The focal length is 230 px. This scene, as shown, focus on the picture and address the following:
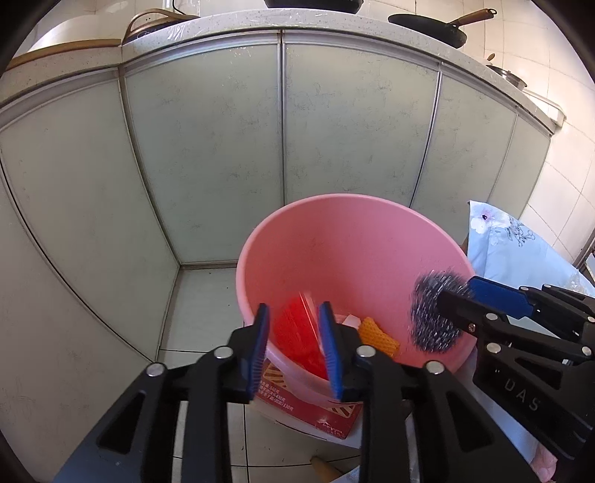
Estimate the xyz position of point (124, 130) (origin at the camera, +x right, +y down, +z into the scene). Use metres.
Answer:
(-0.410, -0.291, 0.374)

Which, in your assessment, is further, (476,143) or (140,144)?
(476,143)

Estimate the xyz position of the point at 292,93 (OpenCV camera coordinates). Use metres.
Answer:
(-0.008, -0.347, 0.412)

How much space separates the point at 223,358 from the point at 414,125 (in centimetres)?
63.5

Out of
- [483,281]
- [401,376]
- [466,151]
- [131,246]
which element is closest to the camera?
[401,376]

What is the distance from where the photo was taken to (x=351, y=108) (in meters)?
0.443

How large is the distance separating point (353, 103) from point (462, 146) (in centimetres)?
37.7

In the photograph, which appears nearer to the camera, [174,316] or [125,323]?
[125,323]

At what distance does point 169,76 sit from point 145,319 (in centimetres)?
60.3

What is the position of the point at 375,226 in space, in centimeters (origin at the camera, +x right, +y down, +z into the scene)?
(9.9, -3.3, 27.5)

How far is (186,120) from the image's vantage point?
0.420 meters

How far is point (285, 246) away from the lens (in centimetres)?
26.1

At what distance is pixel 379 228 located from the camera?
275mm

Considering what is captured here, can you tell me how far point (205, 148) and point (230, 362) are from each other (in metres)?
0.535

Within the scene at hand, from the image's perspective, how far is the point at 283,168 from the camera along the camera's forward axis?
545 millimetres

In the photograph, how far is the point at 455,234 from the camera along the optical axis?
2.535 feet

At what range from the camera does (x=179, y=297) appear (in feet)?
2.285

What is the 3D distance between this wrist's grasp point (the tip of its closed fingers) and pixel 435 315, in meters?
0.101

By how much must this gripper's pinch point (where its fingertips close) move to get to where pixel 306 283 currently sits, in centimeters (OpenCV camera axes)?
(1.5, 1.0, 20.1)

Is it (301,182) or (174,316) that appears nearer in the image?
(301,182)

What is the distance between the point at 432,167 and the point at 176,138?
0.701 meters

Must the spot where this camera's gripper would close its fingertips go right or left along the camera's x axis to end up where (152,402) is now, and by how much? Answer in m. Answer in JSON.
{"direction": "left", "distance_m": 0.044}

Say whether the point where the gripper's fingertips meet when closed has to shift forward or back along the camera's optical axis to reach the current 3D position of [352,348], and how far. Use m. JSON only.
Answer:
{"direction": "back", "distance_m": 0.047}

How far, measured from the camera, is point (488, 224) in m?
0.250

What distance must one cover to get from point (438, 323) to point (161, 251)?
2.334ft

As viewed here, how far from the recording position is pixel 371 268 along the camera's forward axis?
31.4 centimetres

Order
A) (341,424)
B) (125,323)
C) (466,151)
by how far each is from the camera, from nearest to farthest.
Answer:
(341,424)
(125,323)
(466,151)
